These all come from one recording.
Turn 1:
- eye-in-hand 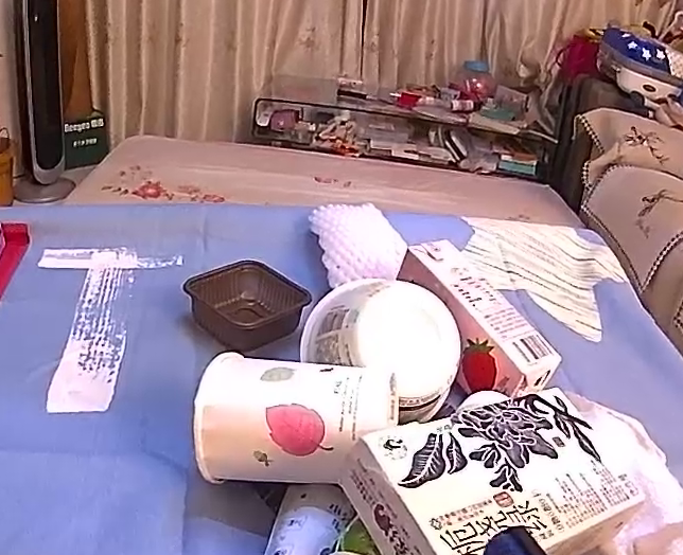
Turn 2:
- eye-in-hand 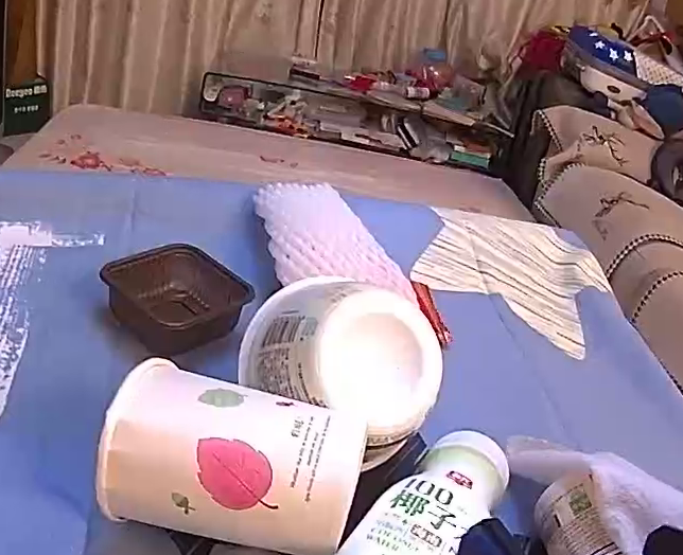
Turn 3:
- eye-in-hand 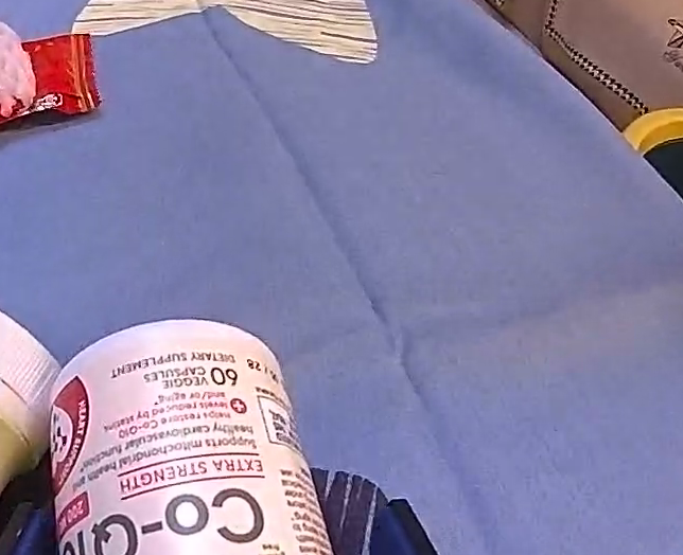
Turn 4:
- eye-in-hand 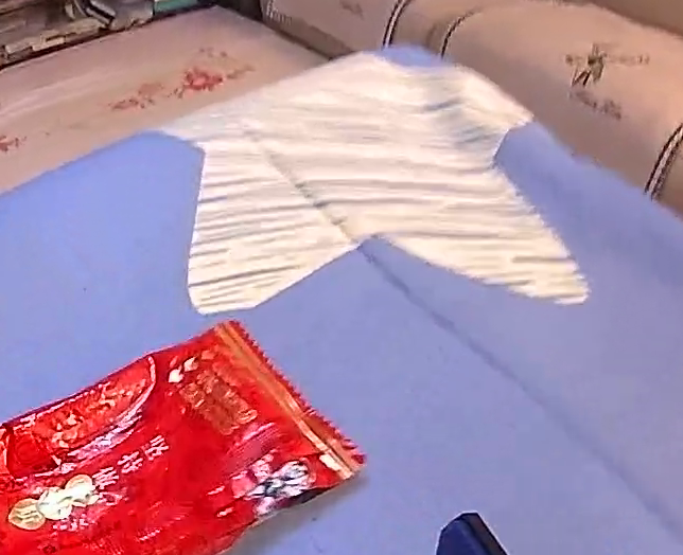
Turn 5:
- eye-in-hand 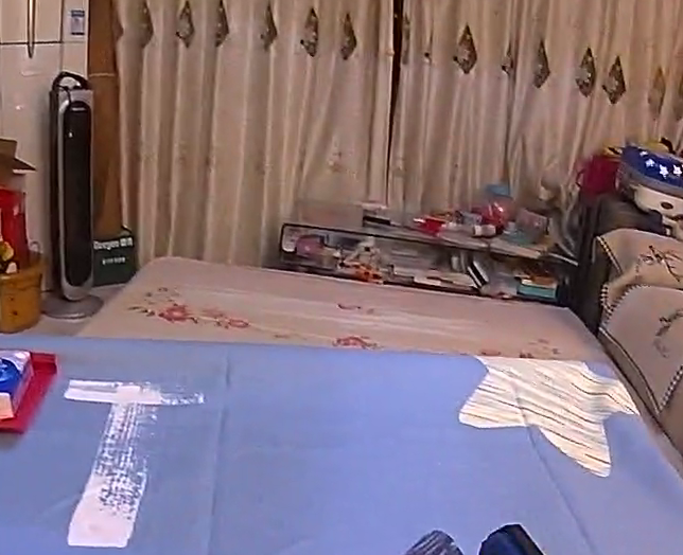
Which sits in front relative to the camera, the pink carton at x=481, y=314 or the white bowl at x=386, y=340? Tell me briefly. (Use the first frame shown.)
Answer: Going with the white bowl.
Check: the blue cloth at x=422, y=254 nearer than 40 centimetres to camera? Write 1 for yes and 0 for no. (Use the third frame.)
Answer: 1
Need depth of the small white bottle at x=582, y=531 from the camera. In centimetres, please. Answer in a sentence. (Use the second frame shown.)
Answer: It's roughly 25.2 centimetres from the lens.
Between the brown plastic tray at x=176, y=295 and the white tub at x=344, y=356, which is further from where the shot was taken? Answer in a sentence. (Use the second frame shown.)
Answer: That would be the brown plastic tray.
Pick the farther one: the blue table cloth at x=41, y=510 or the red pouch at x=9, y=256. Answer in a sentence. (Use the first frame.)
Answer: The red pouch is further.
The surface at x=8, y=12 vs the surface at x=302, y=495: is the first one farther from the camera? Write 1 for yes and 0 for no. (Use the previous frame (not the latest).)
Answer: 1
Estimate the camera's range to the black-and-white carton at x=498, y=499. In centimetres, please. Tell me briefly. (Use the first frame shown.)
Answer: Around 23.7 centimetres.
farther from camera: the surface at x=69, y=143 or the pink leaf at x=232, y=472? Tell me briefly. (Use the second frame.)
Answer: Probably the surface at x=69, y=143.
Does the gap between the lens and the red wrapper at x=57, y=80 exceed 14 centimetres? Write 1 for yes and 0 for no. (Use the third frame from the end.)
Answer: 1
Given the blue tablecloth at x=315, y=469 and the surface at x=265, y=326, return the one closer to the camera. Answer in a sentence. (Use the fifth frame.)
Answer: The nearer one is the blue tablecloth at x=315, y=469.
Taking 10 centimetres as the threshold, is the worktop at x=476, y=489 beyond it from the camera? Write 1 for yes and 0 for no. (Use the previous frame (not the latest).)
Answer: 1
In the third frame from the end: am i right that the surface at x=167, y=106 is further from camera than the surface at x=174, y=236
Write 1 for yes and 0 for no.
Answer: 1
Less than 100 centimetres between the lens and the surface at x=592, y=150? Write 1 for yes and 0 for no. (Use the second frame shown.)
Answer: 0
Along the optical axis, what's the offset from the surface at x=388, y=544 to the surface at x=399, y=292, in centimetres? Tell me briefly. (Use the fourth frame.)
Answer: Around 7.1 centimetres deeper.
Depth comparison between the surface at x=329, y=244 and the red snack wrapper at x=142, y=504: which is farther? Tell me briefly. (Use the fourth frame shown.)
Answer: Probably the surface at x=329, y=244.
